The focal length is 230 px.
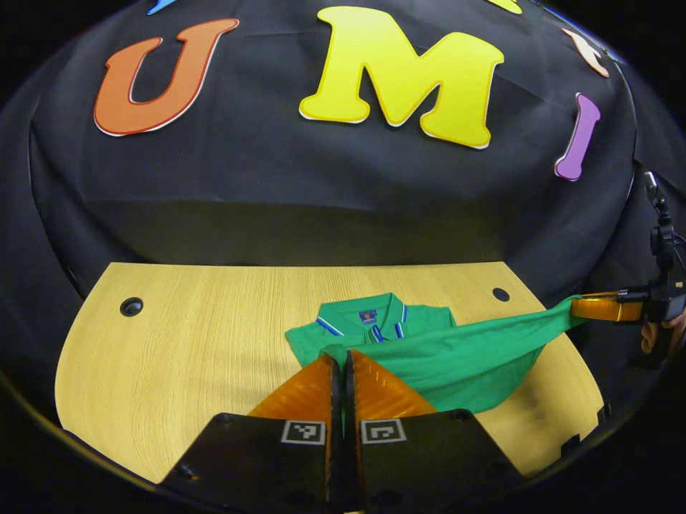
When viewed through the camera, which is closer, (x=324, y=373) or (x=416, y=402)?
(x=416, y=402)

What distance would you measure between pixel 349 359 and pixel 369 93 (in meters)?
0.30

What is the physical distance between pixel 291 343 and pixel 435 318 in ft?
0.71

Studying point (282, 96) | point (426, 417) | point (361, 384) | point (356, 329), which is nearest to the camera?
point (426, 417)

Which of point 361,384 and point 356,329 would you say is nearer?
point 361,384

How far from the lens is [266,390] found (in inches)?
8.41

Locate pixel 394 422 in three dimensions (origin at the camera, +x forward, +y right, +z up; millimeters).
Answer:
(64, 19, -72)

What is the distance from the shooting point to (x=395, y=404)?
0.08 metres

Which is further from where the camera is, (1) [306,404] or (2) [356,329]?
(2) [356,329]

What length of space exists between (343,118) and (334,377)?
0.28 meters

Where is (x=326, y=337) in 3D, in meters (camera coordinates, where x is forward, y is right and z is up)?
(0.280, -0.021, -0.119)

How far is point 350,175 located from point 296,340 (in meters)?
0.25

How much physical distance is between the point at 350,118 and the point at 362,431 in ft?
0.98

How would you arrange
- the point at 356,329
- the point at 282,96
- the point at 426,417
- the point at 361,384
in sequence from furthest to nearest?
the point at 356,329 > the point at 282,96 > the point at 361,384 > the point at 426,417

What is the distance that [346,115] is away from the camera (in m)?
0.21

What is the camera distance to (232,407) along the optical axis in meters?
0.18

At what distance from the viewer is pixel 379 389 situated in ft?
0.32

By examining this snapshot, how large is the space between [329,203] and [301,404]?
0.880ft

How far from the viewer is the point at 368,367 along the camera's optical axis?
0.403 ft

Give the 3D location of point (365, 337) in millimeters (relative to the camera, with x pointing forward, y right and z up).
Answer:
(284, 29, -121)

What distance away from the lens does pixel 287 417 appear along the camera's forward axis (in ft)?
0.24

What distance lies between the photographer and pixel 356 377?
0.11m

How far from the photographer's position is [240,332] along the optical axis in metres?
0.27
